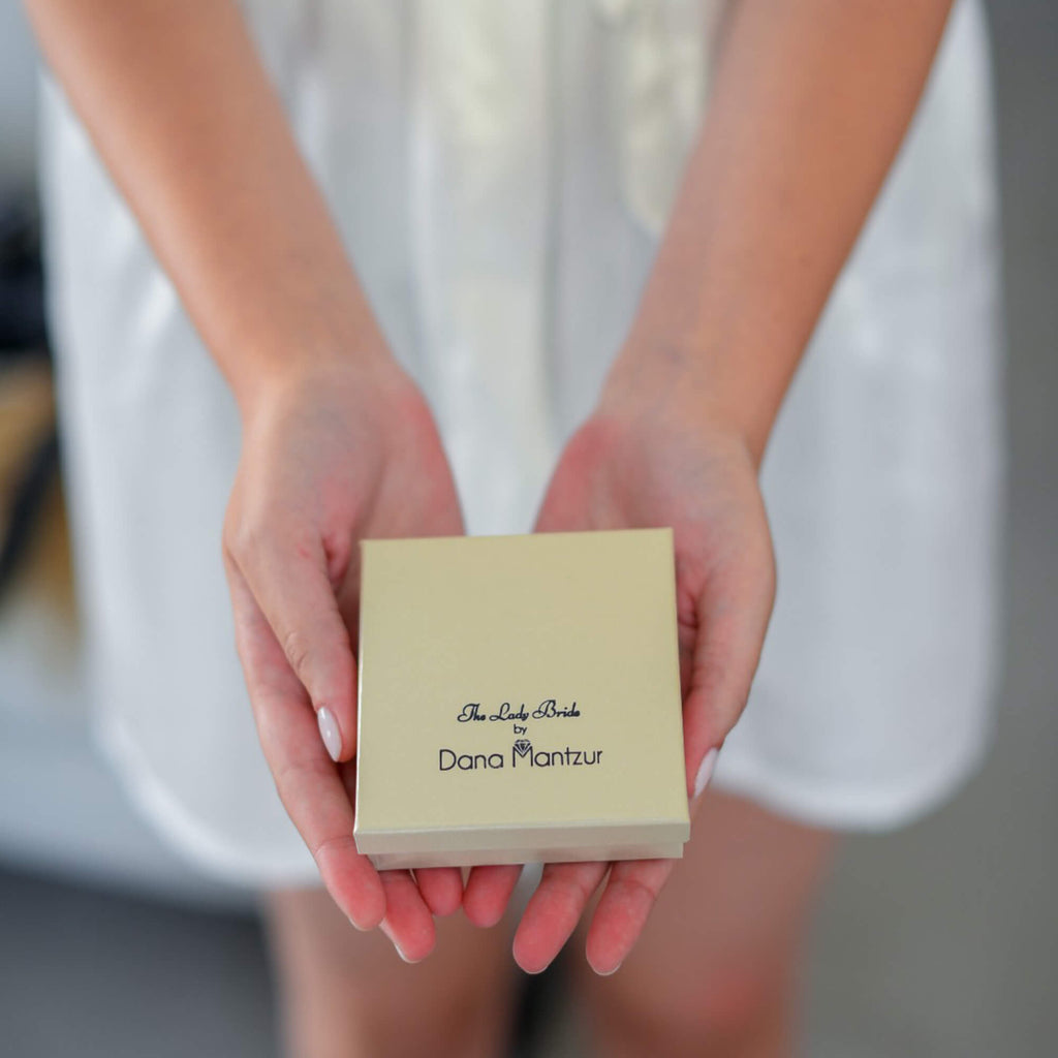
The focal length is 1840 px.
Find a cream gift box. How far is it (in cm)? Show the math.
Pixel: (520, 699)
Endpoints: (469, 865), (570, 534)
Apparent size = sqrt((570 - 469)^2 + (865 - 534)^2) = 346 px
True size ≈ 9.2 cm
Depth = focal length * true size / apparent size = 1840 * 9.2 / 346 = 48.9 cm
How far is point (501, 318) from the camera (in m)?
0.61
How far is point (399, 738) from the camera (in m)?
0.48
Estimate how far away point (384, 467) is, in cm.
53.2
